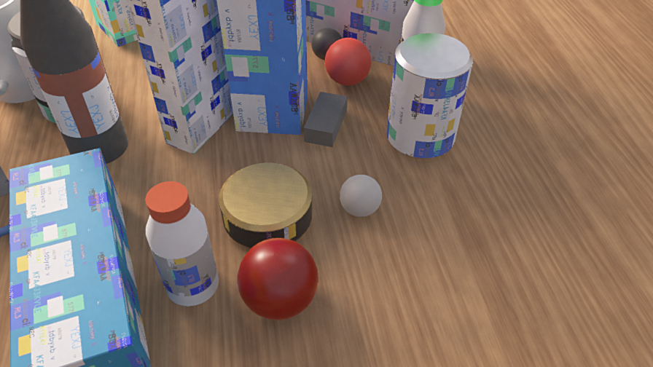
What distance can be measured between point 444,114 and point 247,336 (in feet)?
0.910

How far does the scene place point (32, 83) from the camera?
594mm

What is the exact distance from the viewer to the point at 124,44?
2.441 ft

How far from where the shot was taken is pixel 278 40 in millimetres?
540

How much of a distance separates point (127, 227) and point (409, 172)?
282mm

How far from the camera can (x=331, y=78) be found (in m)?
0.673

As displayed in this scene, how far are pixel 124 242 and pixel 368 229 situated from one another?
0.218 metres

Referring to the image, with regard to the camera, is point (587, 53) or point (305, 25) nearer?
point (305, 25)

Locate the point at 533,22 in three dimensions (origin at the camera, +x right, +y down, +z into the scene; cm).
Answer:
(28.7, -22.3, 78.9)

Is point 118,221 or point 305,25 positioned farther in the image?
point 305,25

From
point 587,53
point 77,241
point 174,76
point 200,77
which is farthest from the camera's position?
point 587,53

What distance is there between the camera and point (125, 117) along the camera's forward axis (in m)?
0.645

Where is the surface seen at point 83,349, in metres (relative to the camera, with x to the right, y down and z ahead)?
(-0.159, 0.109, 0.373)

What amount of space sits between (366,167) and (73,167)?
279 millimetres

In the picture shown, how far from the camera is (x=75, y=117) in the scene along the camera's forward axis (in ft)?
1.784

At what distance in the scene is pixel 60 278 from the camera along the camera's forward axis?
0.410m

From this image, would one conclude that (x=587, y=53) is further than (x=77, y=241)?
Yes

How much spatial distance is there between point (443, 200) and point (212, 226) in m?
0.225

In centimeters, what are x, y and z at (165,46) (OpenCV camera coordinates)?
(-14.3, -12.3, 50.9)

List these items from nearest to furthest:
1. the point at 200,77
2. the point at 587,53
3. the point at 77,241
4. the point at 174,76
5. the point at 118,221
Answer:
1. the point at 77,241
2. the point at 118,221
3. the point at 174,76
4. the point at 200,77
5. the point at 587,53

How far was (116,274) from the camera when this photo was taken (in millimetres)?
413

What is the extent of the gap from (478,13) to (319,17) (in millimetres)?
241

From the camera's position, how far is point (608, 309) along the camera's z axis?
1.570ft
